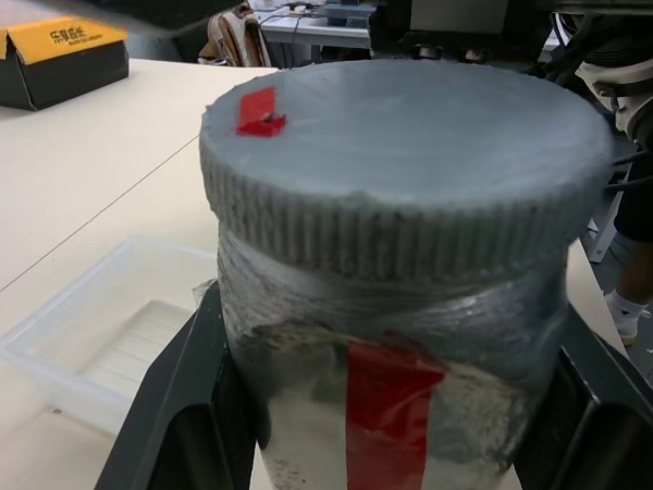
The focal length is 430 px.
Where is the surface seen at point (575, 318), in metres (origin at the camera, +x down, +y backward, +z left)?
(0.012, -0.071, -0.041)

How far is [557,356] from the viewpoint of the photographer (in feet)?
0.21

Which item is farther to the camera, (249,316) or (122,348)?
(122,348)

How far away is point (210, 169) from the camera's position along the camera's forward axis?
0.181 ft

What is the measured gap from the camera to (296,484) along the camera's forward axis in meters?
0.07

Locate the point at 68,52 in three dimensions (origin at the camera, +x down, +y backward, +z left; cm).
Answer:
(-29.6, -63.7, 39.8)

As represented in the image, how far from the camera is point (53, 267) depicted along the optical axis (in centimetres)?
32.2

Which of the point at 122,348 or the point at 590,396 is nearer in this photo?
the point at 590,396

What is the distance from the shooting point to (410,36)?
3.66 inches

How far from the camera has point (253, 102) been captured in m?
0.06

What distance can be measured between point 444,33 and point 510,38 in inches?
0.53

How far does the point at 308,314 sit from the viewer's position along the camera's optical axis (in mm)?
54

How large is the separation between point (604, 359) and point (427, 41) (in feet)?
0.23

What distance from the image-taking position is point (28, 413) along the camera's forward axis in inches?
8.80

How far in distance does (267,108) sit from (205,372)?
39mm

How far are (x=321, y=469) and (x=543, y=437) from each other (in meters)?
0.03

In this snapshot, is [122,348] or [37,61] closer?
[122,348]
